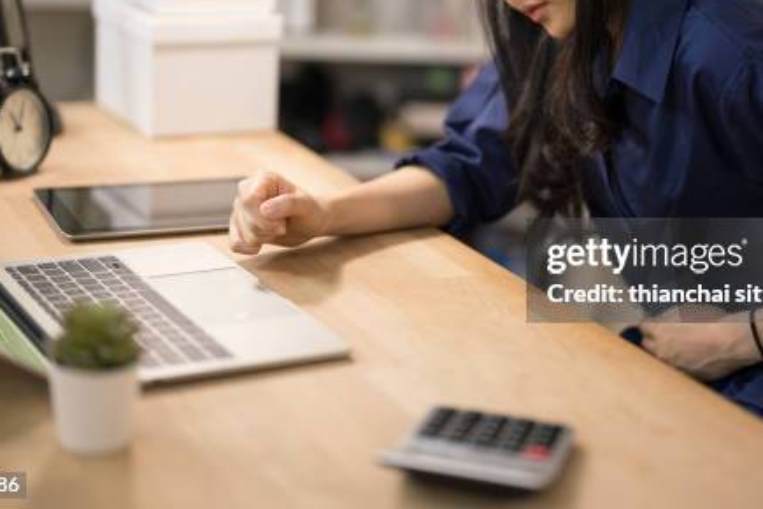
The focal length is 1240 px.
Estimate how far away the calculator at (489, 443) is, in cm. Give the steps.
Opposite edges: (409, 435), (567, 463)
True size ≈ 11.0 cm
Apparent size = √((567 − 409)² + (463 − 435)²) = 160 px
Depth = focal length × true size ÷ apparent size = 1240 × 11.0 ÷ 160 = 85.2 cm
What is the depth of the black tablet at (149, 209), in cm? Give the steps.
Opposite edges: (33, 196), (238, 185)
True size ≈ 24.9 cm
Apparent size = √((238 − 33)² + (196 − 185)²) = 205 px
Depth = focal length × true size ÷ apparent size = 1240 × 24.9 ÷ 205 = 150.6 cm
